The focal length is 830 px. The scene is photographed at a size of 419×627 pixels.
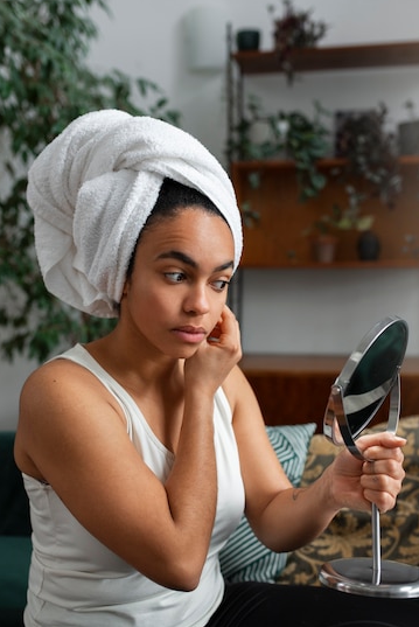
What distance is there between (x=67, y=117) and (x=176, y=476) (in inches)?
84.8

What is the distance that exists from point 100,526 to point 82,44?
2495 millimetres

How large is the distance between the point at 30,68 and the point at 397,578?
108 inches

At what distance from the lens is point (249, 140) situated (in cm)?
364

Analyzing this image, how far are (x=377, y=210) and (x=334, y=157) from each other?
32cm

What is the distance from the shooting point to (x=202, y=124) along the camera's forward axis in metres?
3.92

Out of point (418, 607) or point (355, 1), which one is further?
point (355, 1)

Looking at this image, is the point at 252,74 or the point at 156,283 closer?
the point at 156,283

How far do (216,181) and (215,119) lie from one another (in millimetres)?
2820

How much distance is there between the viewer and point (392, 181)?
3.50 metres

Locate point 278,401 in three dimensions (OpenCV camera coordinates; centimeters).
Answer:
(28, 36, 340)

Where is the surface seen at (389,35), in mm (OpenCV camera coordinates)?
(795, -1229, 3727)

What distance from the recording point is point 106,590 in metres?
1.13

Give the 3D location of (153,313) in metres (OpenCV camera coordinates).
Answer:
(-0.08, 0.00, 1.14)

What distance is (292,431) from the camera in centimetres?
193

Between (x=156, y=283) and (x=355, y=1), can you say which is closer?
(x=156, y=283)

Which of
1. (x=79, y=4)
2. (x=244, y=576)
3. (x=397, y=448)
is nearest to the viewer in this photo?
(x=397, y=448)

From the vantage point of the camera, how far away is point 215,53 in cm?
381

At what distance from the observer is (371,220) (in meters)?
3.66

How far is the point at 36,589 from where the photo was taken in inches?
47.0

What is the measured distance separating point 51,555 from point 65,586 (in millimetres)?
49

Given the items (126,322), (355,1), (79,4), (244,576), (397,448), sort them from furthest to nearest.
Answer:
(355,1), (79,4), (244,576), (126,322), (397,448)

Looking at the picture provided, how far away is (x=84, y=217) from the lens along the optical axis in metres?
1.15
